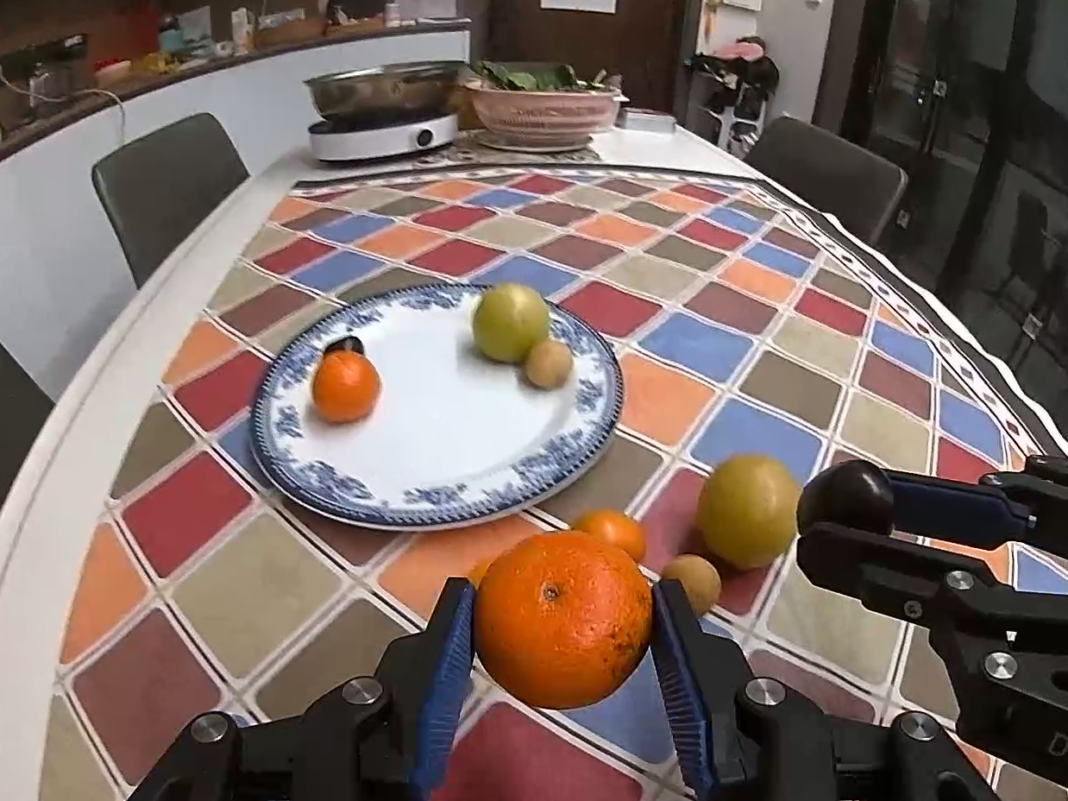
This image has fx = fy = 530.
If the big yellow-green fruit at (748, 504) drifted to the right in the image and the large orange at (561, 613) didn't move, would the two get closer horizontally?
no
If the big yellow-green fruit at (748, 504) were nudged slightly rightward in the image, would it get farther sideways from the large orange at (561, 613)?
yes
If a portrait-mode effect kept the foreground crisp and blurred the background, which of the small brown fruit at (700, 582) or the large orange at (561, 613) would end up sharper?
the large orange
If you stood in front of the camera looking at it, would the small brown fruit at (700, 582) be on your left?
yes
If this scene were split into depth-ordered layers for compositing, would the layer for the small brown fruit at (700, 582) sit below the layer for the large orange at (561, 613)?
yes
